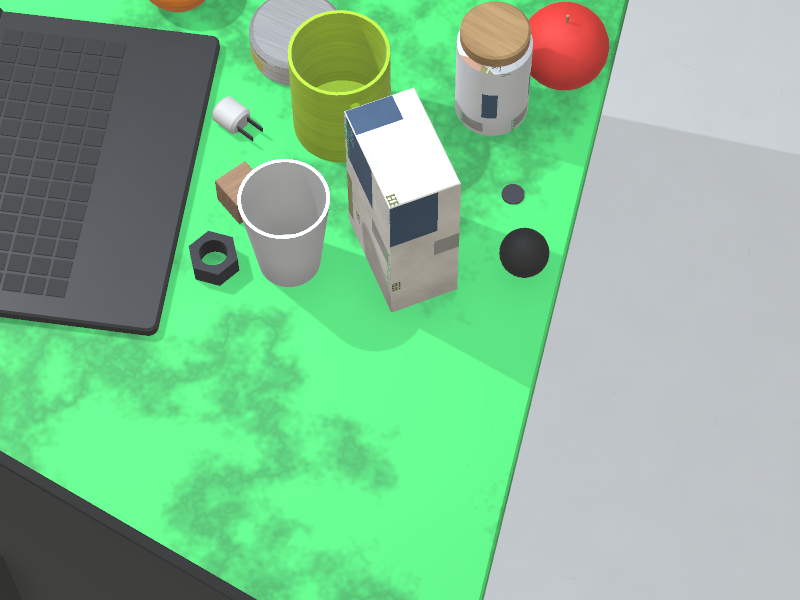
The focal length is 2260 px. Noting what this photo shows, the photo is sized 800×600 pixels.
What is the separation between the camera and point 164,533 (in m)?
1.833

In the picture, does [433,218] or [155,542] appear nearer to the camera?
[155,542]

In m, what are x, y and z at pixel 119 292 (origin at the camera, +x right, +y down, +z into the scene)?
(-0.238, -0.006, 1.924)

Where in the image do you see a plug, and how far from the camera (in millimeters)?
[233,116], 1995 millimeters

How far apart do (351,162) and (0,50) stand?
383 millimetres

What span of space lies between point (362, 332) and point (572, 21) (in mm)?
333

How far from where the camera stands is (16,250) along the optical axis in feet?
6.374

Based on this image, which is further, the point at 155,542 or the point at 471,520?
the point at 471,520

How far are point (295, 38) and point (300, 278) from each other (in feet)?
0.673

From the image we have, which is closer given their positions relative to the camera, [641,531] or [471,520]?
[471,520]

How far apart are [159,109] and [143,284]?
177mm

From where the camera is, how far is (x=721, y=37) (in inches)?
111.00

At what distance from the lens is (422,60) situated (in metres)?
2.049

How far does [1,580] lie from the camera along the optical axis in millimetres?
1544

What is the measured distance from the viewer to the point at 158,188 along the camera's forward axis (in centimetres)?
197.3

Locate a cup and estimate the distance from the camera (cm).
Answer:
(283, 212), 193.4 cm

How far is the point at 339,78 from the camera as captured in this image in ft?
6.664

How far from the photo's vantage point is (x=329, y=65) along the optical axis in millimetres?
2011

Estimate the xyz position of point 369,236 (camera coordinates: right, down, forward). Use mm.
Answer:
(-26, -53, 1900)
